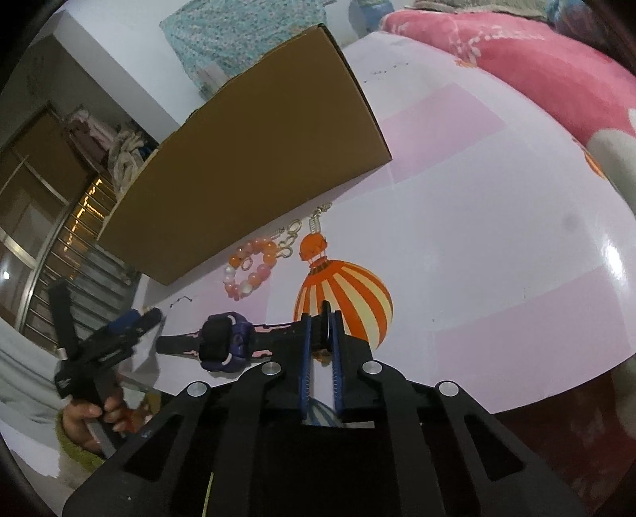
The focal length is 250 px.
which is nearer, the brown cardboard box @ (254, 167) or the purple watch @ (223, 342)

the purple watch

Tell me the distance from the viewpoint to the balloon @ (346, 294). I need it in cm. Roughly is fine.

13cm

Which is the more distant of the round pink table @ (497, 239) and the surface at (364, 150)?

the surface at (364, 150)

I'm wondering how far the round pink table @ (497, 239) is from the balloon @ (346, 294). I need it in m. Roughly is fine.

0.08m

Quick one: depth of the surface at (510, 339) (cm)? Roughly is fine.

7cm

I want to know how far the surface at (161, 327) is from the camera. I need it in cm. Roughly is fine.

23cm

